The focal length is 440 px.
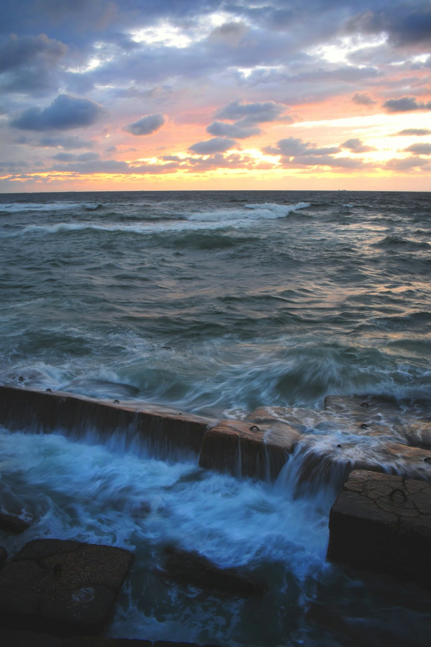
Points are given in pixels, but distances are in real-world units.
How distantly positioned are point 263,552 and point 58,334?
5.21 m

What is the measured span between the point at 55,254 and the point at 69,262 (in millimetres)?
1817

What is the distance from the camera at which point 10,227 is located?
2517 centimetres

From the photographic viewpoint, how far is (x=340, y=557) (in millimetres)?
2652

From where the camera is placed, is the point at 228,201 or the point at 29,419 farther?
the point at 228,201

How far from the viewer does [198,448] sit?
3682 millimetres

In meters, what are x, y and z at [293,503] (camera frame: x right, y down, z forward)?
(0.57, 1.32, 3.23)

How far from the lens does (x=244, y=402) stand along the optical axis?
16.4 ft

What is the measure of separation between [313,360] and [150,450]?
2895 millimetres

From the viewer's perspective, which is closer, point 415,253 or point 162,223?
point 415,253

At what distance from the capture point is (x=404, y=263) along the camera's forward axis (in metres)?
13.7

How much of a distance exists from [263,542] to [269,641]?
727mm

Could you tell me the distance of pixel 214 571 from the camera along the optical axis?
2.49m

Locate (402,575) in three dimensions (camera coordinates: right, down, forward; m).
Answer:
(1.07, 1.44, 2.54)

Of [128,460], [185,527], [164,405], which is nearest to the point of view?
[185,527]

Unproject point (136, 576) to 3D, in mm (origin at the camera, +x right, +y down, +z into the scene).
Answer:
(-459, 1469, 2568)

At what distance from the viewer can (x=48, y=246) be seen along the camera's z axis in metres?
17.6

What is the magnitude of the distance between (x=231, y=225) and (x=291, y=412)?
22.1 metres

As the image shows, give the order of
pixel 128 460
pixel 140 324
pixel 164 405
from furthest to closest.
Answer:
pixel 140 324 → pixel 164 405 → pixel 128 460

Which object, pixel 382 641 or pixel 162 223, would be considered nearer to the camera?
pixel 382 641

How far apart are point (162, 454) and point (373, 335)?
4.50m

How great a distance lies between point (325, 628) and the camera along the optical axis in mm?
2293

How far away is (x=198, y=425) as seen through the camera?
371cm
